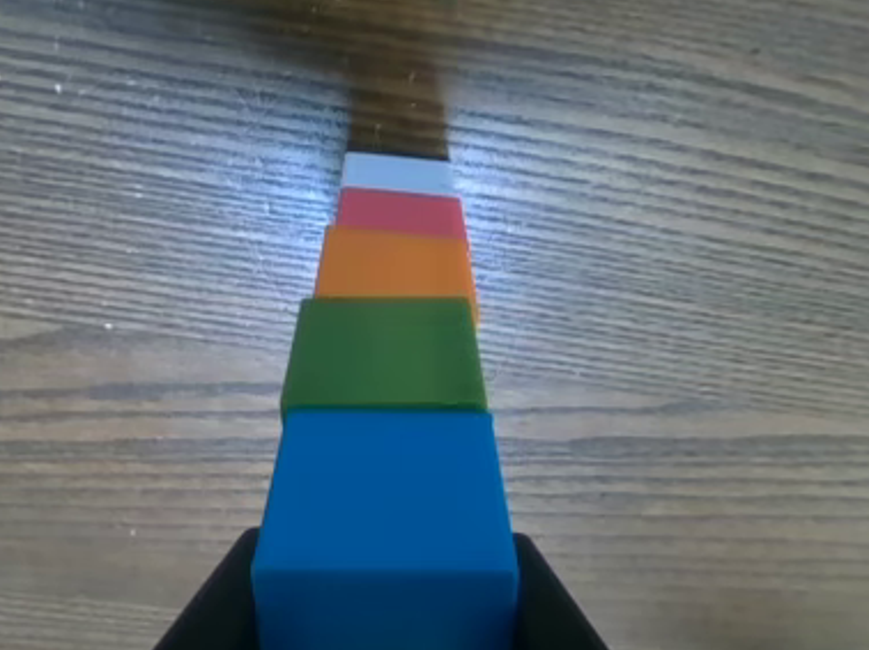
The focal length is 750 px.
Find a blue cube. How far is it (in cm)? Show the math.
Location: (387, 554)
Endpoints: (254, 570), (516, 570)
Apparent size = 516 - 254 = 262 px
True size ≈ 2.6 cm
Distance from the camera = focal length · true size / apparent size = 750 · 2.6 / 262 = 7.4 cm
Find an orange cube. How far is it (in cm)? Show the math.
Location: (380, 265)
Endpoints: (322, 258), (472, 280)
Apparent size = √((472 - 322)² + (280 - 258)²) = 152 px
True size ≈ 2.5 cm
Distance from the camera = focal length · true size / apparent size = 750 · 2.5 / 152 = 12.3 cm
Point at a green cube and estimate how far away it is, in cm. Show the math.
Location: (387, 354)
Endpoints: (291, 357), (477, 352)
Apparent size = √((477 - 291)² + (357 - 352)²) = 186 px
True size ≈ 2.5 cm
Distance from the camera = focal length · true size / apparent size = 750 · 2.5 / 186 = 10.1 cm
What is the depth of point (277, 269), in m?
0.199
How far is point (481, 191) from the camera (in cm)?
18.7
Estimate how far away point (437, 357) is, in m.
0.099
